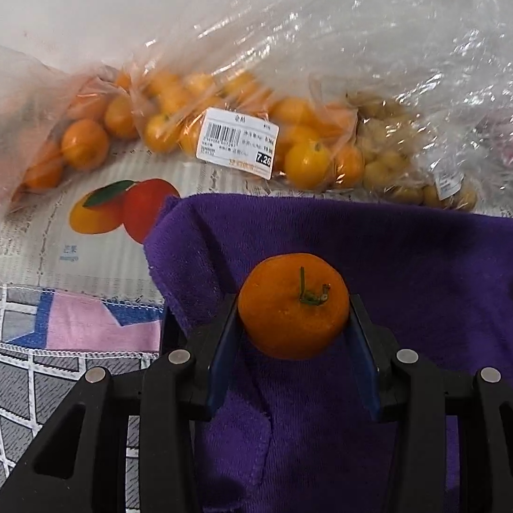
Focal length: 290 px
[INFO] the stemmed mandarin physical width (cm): 4.1
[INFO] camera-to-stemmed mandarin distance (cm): 9.5
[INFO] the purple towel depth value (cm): 17.3
